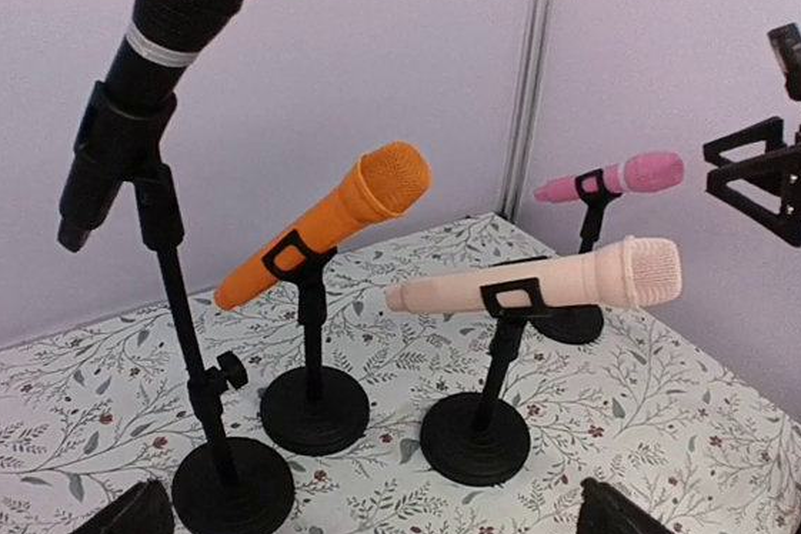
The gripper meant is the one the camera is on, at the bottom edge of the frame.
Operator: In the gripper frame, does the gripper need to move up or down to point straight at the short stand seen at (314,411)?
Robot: Down.
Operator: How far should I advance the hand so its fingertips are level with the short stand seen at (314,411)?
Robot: 0.30 metres.
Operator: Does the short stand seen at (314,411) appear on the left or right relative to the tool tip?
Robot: Left.
